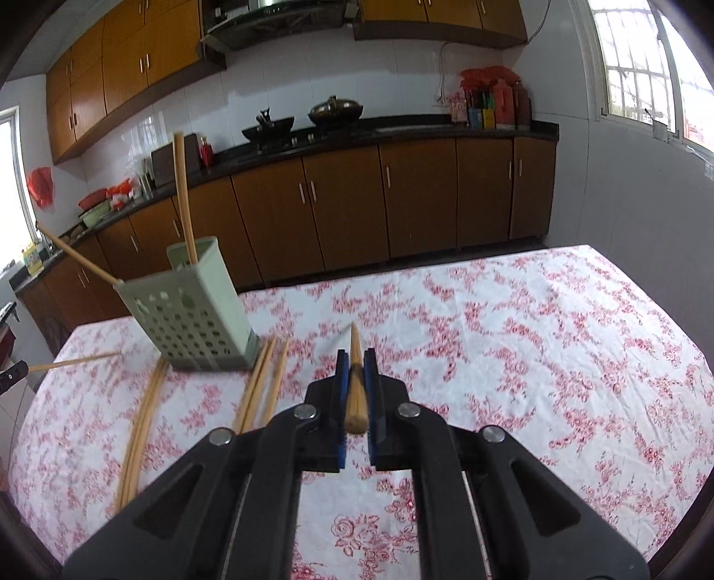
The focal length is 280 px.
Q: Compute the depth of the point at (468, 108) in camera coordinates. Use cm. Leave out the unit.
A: 143
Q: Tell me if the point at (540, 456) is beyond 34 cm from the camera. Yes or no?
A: No
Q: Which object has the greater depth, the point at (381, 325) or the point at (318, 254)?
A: point at (318, 254)
